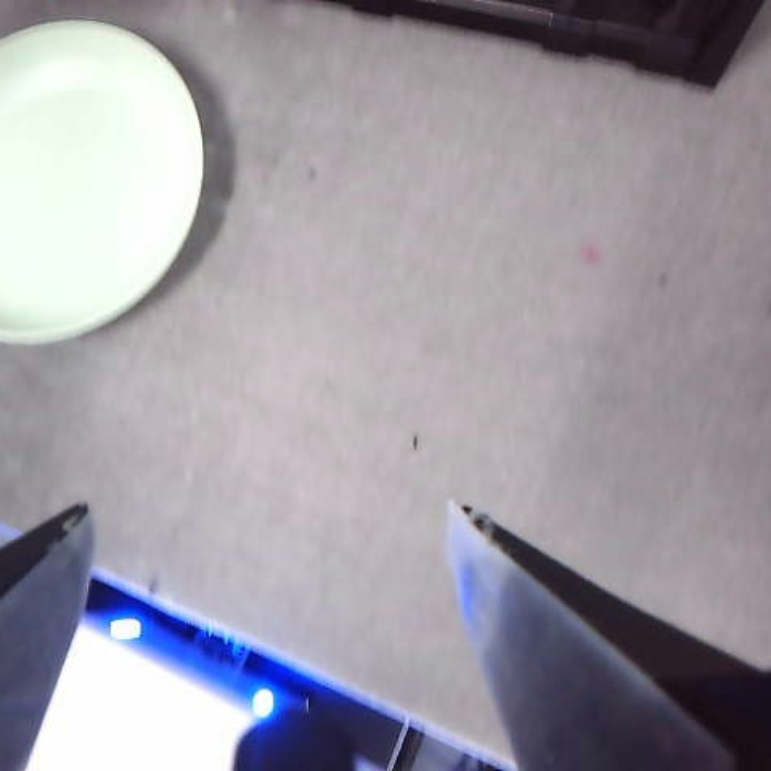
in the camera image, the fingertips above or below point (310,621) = above
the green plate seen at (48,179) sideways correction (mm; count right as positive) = -147
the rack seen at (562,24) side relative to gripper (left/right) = right
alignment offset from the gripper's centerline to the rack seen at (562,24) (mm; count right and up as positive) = (148, 110)
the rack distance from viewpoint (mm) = 384
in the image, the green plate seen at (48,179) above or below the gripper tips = above
